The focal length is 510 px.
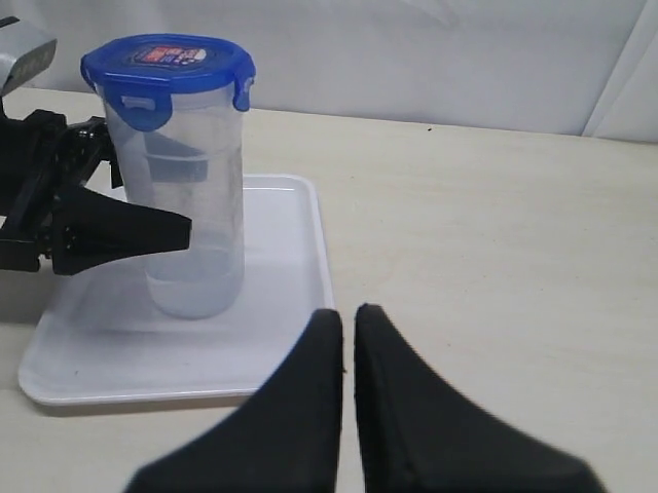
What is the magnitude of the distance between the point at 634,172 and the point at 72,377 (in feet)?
2.092

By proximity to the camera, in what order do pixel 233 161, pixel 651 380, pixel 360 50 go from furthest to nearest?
pixel 360 50 → pixel 651 380 → pixel 233 161

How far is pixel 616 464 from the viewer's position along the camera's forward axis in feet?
0.993

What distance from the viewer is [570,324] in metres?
0.398

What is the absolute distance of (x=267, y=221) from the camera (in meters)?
0.483

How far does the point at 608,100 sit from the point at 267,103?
45.3 centimetres

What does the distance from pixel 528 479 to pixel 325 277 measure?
0.363 metres

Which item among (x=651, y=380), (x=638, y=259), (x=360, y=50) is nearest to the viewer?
(x=651, y=380)

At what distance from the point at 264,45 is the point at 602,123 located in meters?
0.462

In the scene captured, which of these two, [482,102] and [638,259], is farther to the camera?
[482,102]

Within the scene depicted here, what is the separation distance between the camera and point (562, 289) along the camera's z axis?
1.416ft

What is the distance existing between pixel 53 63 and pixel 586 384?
2.381ft

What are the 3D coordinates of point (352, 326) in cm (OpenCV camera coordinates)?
(0.6, 2.3, 11.7)

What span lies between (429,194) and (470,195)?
0.045 metres

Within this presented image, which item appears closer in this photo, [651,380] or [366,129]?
[651,380]

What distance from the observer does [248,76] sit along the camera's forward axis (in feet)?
0.924

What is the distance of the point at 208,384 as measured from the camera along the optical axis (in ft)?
1.076

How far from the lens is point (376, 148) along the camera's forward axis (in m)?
0.634

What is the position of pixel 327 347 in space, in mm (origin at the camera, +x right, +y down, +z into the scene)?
(0, 22, 94)

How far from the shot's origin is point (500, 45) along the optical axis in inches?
25.27

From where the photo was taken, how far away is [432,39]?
2.108 ft

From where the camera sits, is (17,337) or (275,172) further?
(275,172)

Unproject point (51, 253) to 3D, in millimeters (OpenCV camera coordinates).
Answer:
(-146, 14, 270)
